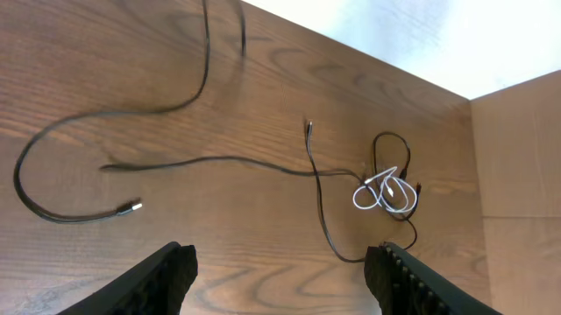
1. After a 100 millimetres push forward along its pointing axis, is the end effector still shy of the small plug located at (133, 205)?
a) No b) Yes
b)
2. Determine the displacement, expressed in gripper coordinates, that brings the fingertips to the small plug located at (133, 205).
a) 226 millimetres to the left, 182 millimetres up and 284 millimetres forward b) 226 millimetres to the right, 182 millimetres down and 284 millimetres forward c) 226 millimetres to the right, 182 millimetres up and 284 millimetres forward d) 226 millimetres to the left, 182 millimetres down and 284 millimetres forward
d)
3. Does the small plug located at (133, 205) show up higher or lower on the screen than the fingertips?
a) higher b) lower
a)
